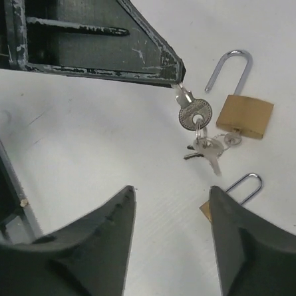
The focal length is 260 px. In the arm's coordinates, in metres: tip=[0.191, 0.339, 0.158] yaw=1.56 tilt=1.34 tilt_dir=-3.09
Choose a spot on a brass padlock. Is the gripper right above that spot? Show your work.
Brass padlock: pixel (245, 114)
Spot straight below the gripper: (203, 235)
Error right in the picture ~ 0.058 m
Error up in the picture ~ 0.133 m
Picture right, in the arm's axes = (cos(yaw), sin(yaw)) = (cos(1.56), sin(1.56)) = (0.011, 1.000)
Picture up, in the arm's axes = (-sin(yaw), cos(yaw)) = (-1.000, 0.011)
Move = error right * picture right + error up * picture up = 0.058 * (0.011, 1.000) + 0.133 * (-1.000, 0.011) = (-0.132, 0.059) m
Target = tip + move = (0.191, 0.339) + (-0.132, 0.059) = (0.059, 0.398) m
Length of the move = sqrt((-0.132)**2 + 0.059**2) = 0.145 m
Lined up (within 0.02 m)? 0.145 >= 0.02, so no
